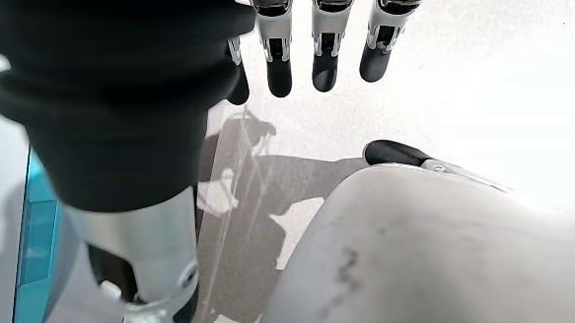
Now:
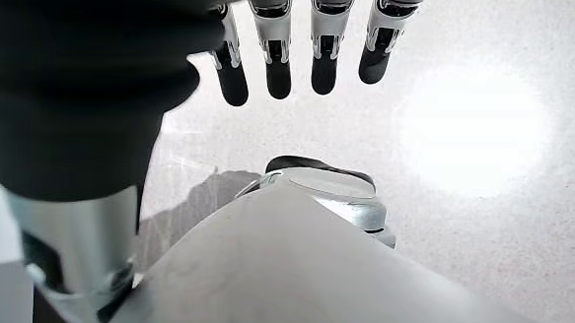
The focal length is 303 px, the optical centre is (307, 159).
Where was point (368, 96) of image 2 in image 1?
[488, 98]
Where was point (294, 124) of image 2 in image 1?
[405, 109]
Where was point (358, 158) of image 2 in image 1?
[460, 155]
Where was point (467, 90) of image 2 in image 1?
out of view
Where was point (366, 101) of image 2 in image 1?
[484, 103]
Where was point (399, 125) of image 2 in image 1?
[512, 134]
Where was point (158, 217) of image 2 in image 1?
[263, 162]
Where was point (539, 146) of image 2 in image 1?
out of view
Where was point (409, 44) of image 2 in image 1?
[550, 54]
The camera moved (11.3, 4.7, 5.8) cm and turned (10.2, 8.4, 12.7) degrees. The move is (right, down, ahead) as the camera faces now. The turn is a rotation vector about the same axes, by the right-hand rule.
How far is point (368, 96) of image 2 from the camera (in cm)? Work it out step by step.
In image 1: (488, 98)
Lens distortion: small
Corrected for the turn = (488, 98) rotated by (-10.2, -8.4, -12.7) degrees = (418, 125)
Parallax in x = 418 − 368 = 50 px
Pixels from centre = 418 − 307 = 111 px
Depth = (focal length × move right − pixels from centre × move ahead) ÷ parallax = (303 × 11.3 − 111 × 5.8) ÷ 50 = (3423.9 − 643.8) ÷ 50 = 2780.1 ÷ 50 = 55.6 cm
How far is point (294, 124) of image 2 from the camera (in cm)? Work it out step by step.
In image 1: (405, 109)
Lens distortion: small
Corrected for the turn = (405, 109) rotated by (-10.2, -8.4, -12.7) degrees = (350, 149)
Parallax in x = 350 − 294 = 56 px
Pixels from centre = 350 − 307 = 43 px
Depth = (focal length × move right − pixels from centre × move ahead) ÷ parallax = (303 × 11.3 − 43 × 5.8) ÷ 56 = (3423.9 − 249.4) ÷ 56 = 3174.5 ÷ 56 = 56.7 cm
